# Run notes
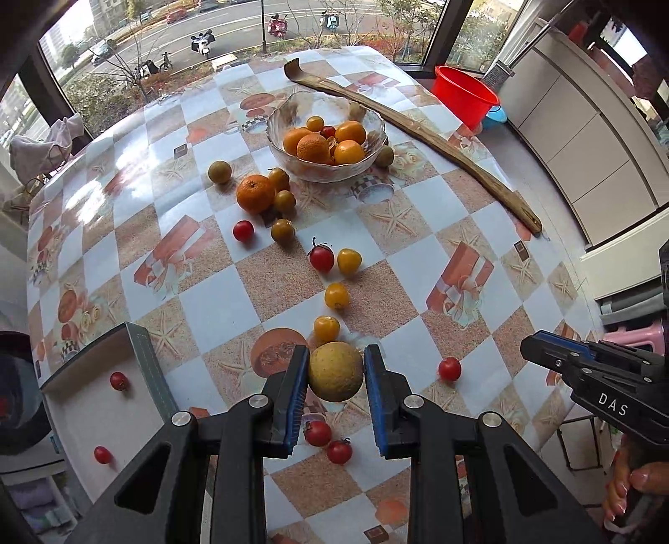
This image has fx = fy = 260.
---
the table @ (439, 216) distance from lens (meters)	0.270
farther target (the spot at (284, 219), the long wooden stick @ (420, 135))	long wooden stick @ (420, 135)
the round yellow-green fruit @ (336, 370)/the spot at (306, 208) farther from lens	spot at (306, 208)
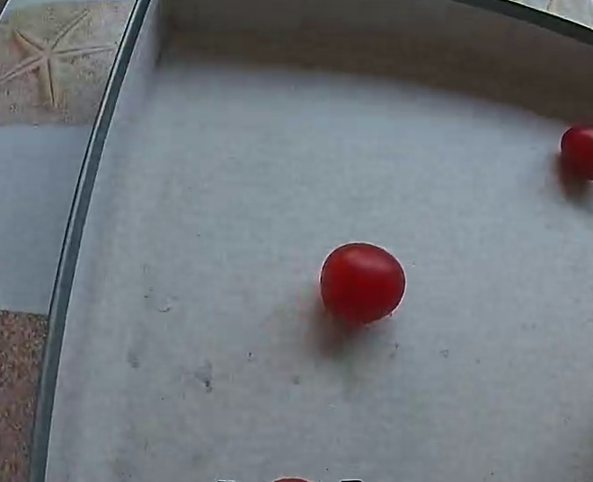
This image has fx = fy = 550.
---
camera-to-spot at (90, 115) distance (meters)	0.174
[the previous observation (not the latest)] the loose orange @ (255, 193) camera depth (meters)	0.222
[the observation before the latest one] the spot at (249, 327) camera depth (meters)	0.218
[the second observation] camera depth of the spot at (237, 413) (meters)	0.137
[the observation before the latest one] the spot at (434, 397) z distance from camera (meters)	0.218
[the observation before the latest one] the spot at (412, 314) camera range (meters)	0.236
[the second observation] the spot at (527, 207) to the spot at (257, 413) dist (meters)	0.110
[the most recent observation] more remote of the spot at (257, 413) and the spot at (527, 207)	spot at (527, 207)
